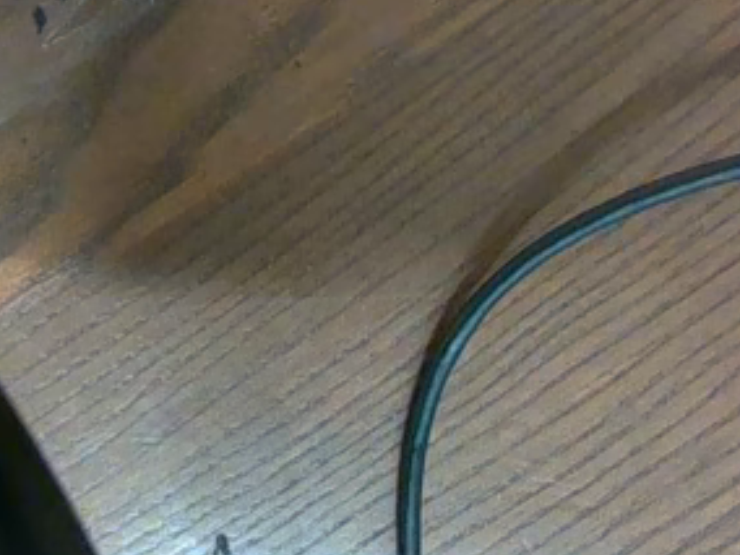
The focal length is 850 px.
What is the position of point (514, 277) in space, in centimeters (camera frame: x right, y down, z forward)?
(2.8, 0.0, 18.4)

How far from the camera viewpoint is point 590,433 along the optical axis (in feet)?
0.612

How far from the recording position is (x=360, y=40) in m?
0.181

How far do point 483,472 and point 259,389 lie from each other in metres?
0.050

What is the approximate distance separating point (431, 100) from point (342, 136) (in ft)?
0.063

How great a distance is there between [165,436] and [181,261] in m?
0.038

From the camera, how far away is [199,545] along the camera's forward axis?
0.176m

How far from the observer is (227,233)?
17.7 centimetres

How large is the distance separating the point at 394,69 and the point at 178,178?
1.96 inches

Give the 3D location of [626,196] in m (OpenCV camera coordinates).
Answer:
(0.050, -0.016, 0.187)

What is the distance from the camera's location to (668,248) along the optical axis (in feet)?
0.619

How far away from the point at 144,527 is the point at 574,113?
0.124m

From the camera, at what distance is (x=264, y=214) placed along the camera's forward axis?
178 mm

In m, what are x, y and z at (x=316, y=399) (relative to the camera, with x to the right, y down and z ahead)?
(-0.012, 0.026, 0.179)

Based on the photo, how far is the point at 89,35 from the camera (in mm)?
174

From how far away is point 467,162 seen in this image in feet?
0.602

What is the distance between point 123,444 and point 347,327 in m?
0.054

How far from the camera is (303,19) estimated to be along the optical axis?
0.589 feet
